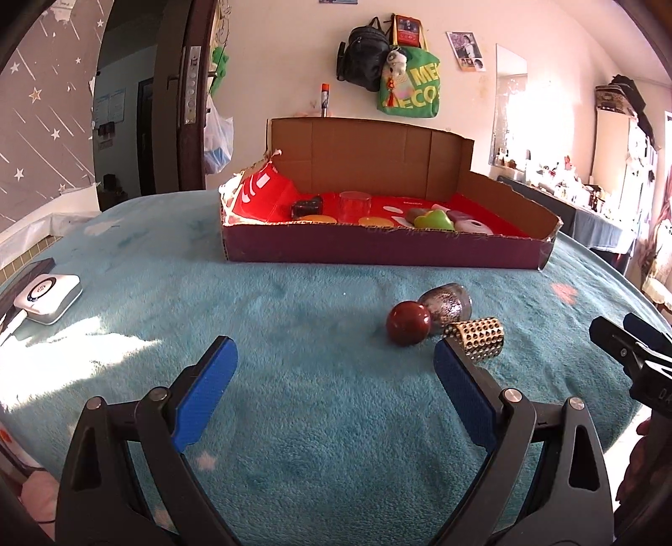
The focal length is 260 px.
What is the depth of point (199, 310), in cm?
15.7
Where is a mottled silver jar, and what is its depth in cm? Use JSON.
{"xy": [447, 303], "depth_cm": 14.6}
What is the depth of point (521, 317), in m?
0.166
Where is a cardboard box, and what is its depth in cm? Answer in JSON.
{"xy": [378, 252], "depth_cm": 21.6}
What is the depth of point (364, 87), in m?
1.036
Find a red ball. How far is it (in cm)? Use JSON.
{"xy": [408, 322], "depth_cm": 13.5}
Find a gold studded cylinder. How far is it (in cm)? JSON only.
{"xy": [479, 338], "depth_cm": 11.8}
